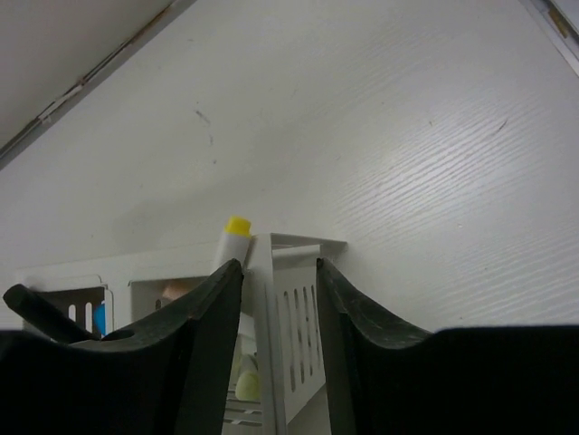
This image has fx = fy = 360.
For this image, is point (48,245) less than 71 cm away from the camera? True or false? true
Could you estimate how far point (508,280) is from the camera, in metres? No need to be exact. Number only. 0.23
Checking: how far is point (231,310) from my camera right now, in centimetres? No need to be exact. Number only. 12
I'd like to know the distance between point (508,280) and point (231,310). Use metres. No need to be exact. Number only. 0.20
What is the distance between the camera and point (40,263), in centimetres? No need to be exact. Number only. 42
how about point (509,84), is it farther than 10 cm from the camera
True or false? true
